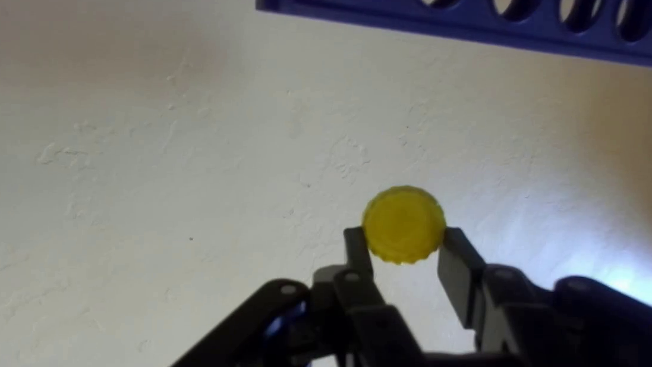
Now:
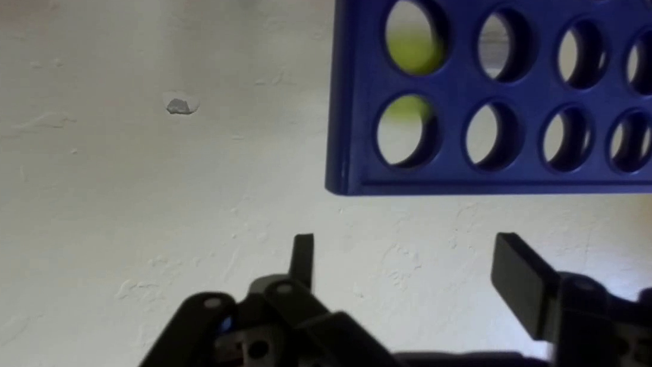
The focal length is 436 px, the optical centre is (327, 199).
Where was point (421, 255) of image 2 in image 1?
[371, 150]
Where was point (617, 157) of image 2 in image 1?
[567, 18]
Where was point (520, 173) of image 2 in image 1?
[468, 17]
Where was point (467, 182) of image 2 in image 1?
[411, 18]
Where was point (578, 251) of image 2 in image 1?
[523, 162]
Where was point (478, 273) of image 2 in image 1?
[425, 174]
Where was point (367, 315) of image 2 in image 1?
[313, 206]
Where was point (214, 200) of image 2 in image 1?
[149, 63]
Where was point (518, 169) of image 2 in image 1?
[465, 11]
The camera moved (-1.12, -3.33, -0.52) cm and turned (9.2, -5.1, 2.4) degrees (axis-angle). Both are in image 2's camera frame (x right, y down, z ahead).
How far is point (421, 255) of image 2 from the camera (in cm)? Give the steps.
Match in image 1: (371, 150)
Lens distortion: small
Without the rotation = (371, 150) rotated by (-9.2, 5.1, -2.4) degrees = (410, 217)
Parallax in y = 217 - 255 = -38 px
Pixels from centre = 217 - 199 = 18 px
Depth = (focal length * move down - pixels from centre * move ahead) / parallax = (436 * (-3.33) - 18 * (-0.52)) / (-38) = (-1451.88 - (-9.36)) / (-38) = -1442.52 / (-38) = 38.0 cm
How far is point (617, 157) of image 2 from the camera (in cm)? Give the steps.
Match in image 1: (567, 18)
Lens distortion: small
Without the rotation = (567, 18) rotated by (-9.2, 5.1, -2.4) degrees = (599, 78)
Parallax in y = 78 - 157 = -79 px
Pixels from centre = 78 - 199 = -121 px
Depth = (focal length * move down - pixels from centre * move ahead) / parallax = (436 * (-3.33) - (-121) * (-0.52)) / (-79) = (-1451.88 - 62.92) / (-79) = -1514.8 / (-79) = 19.2 cm
